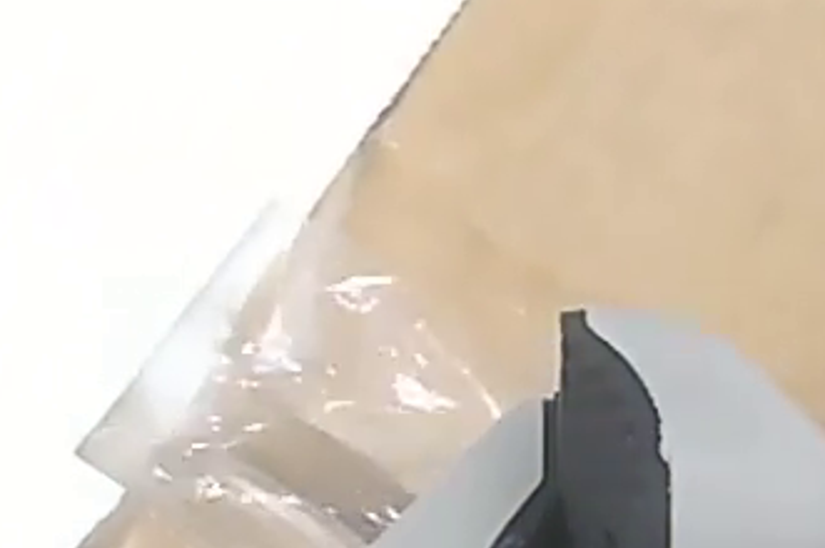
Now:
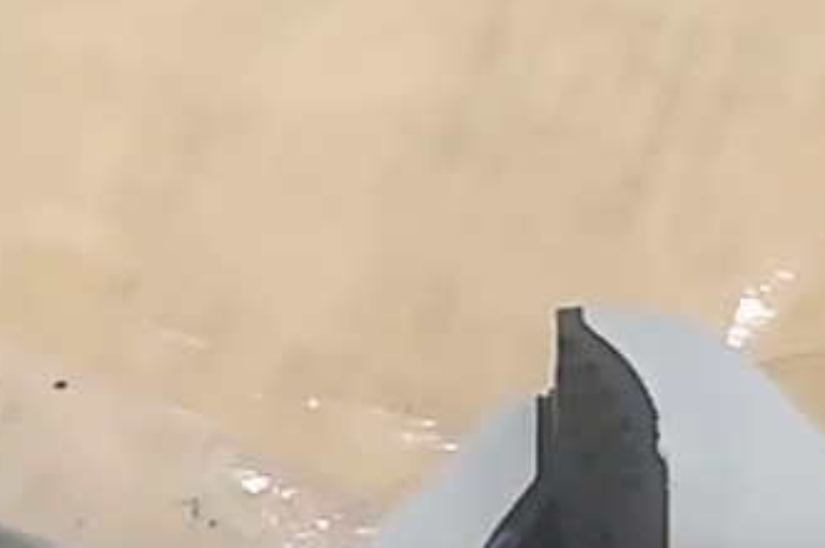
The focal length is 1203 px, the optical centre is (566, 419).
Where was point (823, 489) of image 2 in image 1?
moved
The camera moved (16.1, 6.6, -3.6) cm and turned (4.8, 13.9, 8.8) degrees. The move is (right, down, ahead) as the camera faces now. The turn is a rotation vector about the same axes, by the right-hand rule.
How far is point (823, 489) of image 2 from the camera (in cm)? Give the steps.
In image 1: it moved, so can't triangulate
Estimated depth: about 9.8 cm
